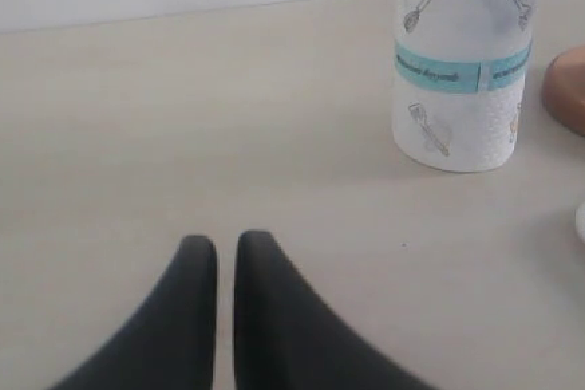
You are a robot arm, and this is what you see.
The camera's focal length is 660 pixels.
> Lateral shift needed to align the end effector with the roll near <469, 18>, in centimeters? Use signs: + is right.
13.3
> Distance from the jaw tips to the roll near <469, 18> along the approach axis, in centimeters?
26.5
